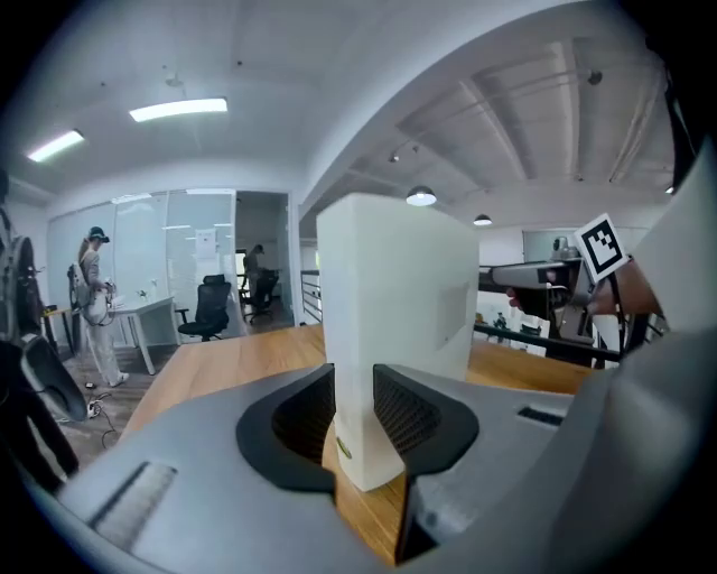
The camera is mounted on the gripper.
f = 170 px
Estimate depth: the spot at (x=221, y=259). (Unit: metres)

About 2.157 m.

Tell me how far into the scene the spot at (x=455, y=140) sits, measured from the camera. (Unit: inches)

Roughly 103.6 in from the viewpoint.

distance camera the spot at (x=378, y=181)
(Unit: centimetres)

Around 435.6 cm.

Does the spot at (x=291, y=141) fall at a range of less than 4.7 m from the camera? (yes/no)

Yes.

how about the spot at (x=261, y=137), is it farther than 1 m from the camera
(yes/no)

Yes.

